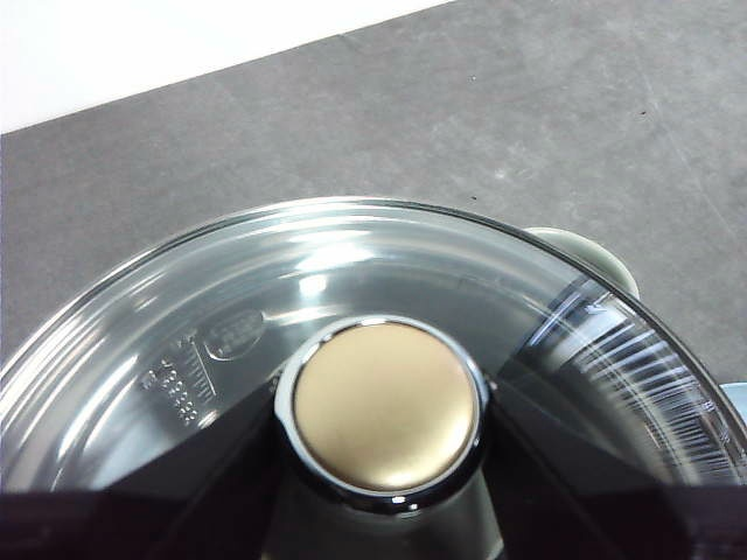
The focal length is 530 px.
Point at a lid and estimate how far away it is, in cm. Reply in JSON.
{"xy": [195, 323], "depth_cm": 17.1}
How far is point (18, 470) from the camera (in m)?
0.141
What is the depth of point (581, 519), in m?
0.074
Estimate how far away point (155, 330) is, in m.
0.166
